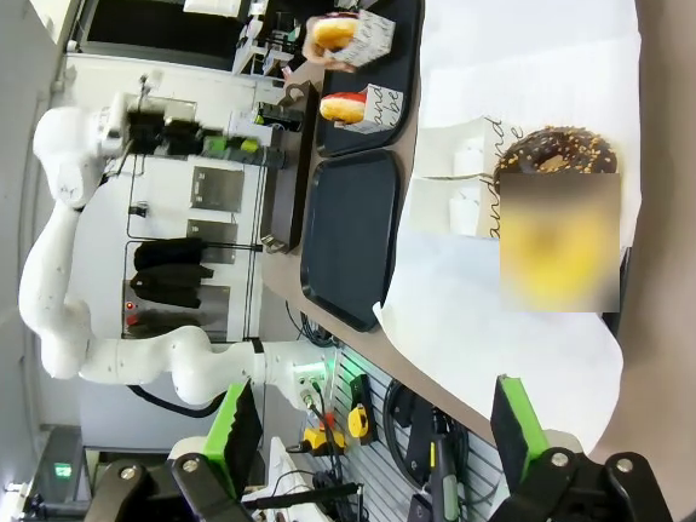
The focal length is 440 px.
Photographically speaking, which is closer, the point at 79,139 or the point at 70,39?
the point at 79,139

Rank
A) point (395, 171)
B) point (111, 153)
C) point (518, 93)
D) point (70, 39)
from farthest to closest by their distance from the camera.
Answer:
point (70, 39) > point (111, 153) > point (395, 171) > point (518, 93)

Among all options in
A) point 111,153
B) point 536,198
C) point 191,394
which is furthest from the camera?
point 191,394

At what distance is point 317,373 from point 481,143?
851 mm

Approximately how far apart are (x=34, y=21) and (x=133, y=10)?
1.091 metres

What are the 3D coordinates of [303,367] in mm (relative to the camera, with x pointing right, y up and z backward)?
(-115, -270, -1088)

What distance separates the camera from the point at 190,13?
3361 mm

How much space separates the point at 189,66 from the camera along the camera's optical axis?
3.429 meters

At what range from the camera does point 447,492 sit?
0.595 m

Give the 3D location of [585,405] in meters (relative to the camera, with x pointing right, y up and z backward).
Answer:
(0.170, -0.104, -0.272)

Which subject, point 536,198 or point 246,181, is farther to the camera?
point 246,181

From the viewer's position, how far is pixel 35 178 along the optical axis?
2.997 meters

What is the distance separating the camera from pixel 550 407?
0.299m

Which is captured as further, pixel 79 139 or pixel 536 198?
pixel 79 139

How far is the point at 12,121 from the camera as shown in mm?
2394

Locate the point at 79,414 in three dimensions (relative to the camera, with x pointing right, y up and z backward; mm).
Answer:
(-2352, -1324, -3157)

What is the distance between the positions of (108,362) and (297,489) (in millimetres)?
588

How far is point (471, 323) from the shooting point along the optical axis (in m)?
0.400

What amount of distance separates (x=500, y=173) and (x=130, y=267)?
377.7 cm

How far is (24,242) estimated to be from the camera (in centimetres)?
286.7

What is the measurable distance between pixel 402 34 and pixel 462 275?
387 millimetres

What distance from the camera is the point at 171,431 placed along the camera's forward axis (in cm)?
339.2

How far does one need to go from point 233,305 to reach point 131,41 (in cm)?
259.1
